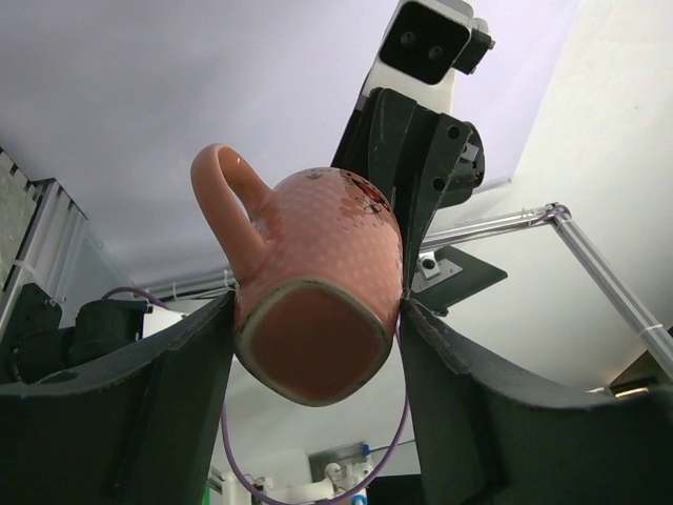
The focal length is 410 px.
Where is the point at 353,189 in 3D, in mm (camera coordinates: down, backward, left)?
(-25, -159, -7)

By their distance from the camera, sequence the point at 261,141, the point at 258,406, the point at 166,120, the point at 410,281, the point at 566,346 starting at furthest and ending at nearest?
the point at 566,346
the point at 258,406
the point at 261,141
the point at 166,120
the point at 410,281

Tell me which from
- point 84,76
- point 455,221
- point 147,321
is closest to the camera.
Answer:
point 147,321

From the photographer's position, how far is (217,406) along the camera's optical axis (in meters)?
0.121

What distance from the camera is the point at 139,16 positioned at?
49.8cm

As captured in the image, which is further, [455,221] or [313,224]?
[455,221]

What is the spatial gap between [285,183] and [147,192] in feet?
2.001

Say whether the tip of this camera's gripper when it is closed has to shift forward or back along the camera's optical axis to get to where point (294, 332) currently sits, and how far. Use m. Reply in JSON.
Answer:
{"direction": "back", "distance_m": 0.027}

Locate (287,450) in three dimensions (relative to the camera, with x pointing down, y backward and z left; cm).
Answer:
(104.9, -219.7, 25.5)

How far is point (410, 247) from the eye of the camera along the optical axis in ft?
0.642

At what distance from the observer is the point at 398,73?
244mm

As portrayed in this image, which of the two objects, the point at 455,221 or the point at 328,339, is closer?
the point at 328,339

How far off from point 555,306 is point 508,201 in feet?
2.435

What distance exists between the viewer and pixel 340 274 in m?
0.122

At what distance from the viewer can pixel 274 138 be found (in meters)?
0.672

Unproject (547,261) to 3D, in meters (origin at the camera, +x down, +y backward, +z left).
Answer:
(0.019, -1.273, -0.660)

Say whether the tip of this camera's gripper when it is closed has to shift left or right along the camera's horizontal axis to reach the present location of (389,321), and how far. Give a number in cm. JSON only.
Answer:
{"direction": "right", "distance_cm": 2.3}

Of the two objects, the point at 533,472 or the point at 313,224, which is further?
the point at 313,224

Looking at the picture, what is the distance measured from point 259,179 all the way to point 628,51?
91.0cm

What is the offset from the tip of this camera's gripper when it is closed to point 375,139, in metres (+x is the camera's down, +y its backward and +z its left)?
(-0.080, -0.071, -0.028)

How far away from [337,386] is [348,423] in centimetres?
213.2

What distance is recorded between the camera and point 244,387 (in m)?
1.506

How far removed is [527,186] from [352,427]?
1.625 metres

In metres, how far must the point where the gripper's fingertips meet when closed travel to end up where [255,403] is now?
1.632

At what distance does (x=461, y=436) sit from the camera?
0.241ft

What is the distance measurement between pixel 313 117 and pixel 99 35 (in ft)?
1.002

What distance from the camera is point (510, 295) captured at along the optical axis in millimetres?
1376
